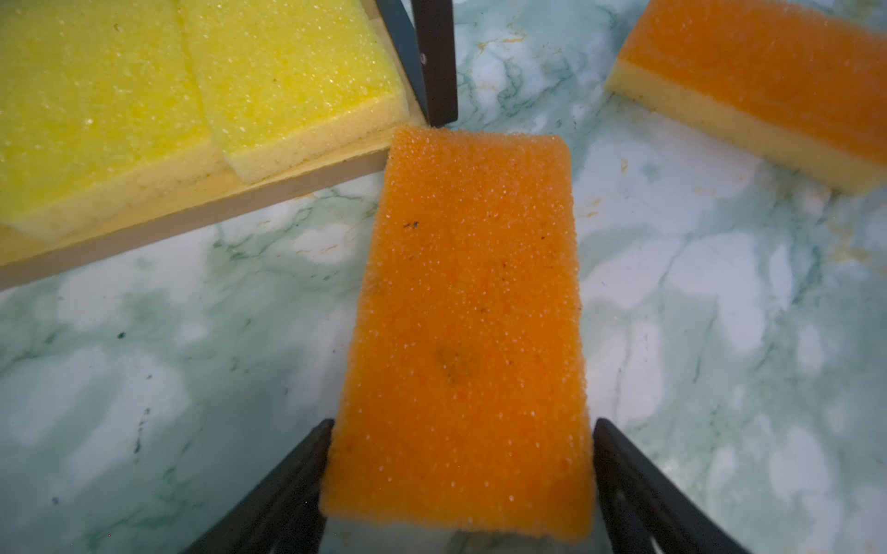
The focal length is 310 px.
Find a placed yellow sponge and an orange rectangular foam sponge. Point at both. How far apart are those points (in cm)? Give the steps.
Placed yellow sponge: at (294, 66), depth ~ 11.6 cm
Orange rectangular foam sponge: at (460, 447), depth ~ 7.4 cm
Gap across the image ~ 12.6 cm
Depth gap = 11.6 - 7.4 = 4.2 cm
Distance = sqrt(gap across the image**2 + depth gap**2) = sqrt(12.6**2 + 4.2**2) = 13.3 cm
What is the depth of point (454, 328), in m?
0.084
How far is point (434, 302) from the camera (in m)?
0.087
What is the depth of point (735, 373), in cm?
10.6
